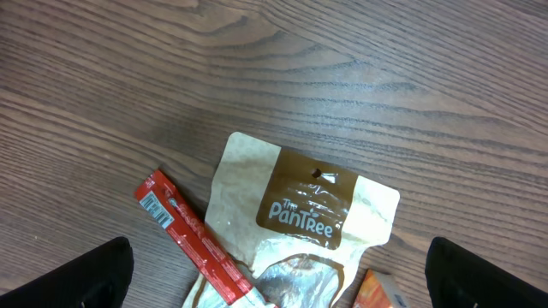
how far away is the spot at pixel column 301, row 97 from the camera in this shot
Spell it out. Twenty-three centimetres
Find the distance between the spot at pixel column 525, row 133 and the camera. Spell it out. Twenty-four centimetres
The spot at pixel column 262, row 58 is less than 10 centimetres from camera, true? No
